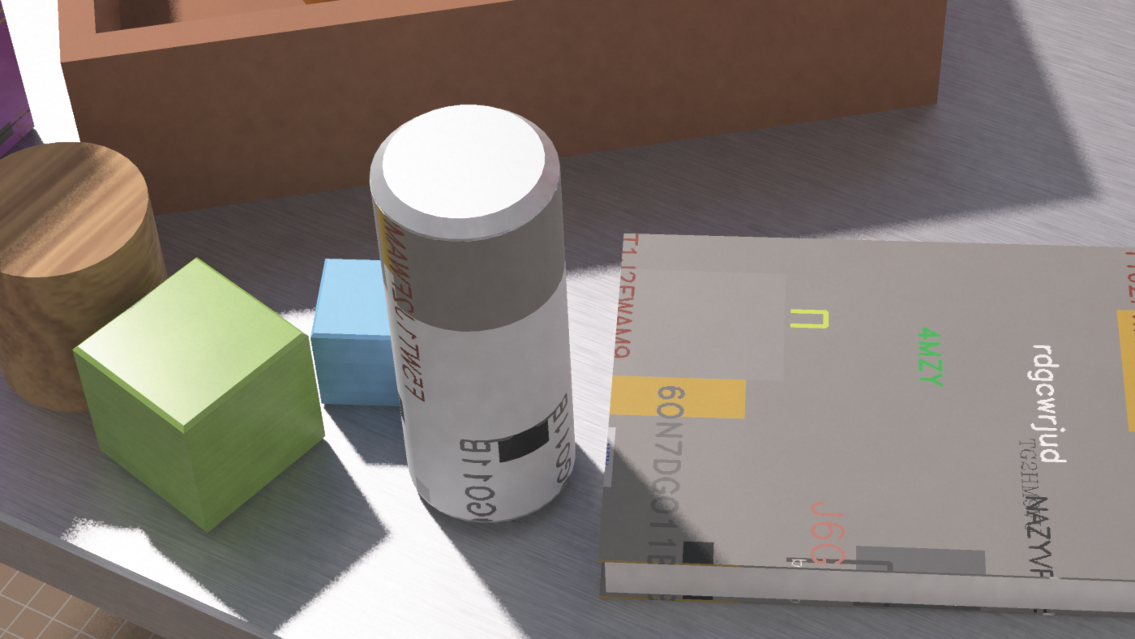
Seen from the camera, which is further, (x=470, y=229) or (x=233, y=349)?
(x=233, y=349)

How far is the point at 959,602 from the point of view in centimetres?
74.0

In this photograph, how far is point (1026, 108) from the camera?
2.909 feet

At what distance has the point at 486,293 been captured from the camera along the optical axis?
688mm

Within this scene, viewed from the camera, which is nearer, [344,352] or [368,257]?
[344,352]

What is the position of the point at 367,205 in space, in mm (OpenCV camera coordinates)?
(-70, -40, 866)

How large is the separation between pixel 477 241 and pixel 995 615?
0.654 feet

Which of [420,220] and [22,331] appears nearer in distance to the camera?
[420,220]

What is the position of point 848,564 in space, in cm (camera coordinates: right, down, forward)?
(8.3, 7.2, 73.1)

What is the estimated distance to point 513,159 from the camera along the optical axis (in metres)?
0.686

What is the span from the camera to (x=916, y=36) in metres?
0.864

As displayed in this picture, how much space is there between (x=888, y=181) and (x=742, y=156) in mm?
52

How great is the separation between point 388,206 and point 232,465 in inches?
4.89

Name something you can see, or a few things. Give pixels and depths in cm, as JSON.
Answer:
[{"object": "can", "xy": [477, 309], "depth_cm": 69.3}]

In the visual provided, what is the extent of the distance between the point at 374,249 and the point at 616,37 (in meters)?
0.110

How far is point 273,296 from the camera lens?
2.750 ft

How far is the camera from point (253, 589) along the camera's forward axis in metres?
0.756

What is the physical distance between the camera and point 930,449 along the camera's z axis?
2.489 feet
